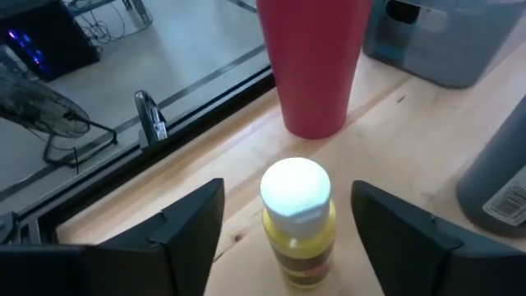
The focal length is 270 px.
**Question:** Measuring x from the photo's centre, increasing to the right, is the grey rectangular tray at 448,37's horizontal error positive or negative?
a. negative b. positive
**Answer:** b

**Question:** If you set aside whichever of the white cap at 297,222 and the tall pink plastic cup at 316,61 is farther from the camera, is the white cap at 297,222 what remains?
a. yes b. no
**Answer:** a

